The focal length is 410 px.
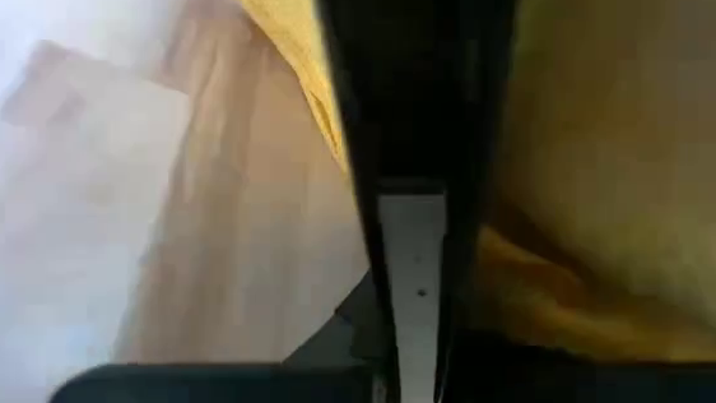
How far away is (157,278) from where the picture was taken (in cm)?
13.2

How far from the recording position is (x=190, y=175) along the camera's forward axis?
151mm

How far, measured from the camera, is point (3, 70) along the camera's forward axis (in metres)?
0.134

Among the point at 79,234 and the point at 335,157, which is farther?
the point at 335,157

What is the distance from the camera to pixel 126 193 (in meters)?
0.137

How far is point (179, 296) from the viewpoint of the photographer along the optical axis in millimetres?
134

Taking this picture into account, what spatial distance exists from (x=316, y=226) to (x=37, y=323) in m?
0.092

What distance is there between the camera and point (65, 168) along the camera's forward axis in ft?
0.431

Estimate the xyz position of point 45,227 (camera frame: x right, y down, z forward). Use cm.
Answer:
(-9.0, 0.8, 12.2)

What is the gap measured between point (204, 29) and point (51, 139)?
0.254 feet

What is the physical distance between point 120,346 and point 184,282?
0.025 m

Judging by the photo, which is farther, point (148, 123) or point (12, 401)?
point (148, 123)

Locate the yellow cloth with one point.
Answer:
(627, 170)

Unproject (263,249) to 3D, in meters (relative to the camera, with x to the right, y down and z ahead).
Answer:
(-0.035, 0.018, 0.154)

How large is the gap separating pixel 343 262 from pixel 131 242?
2.99 inches

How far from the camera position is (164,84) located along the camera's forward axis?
16.0 cm

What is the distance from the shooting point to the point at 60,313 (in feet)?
0.377
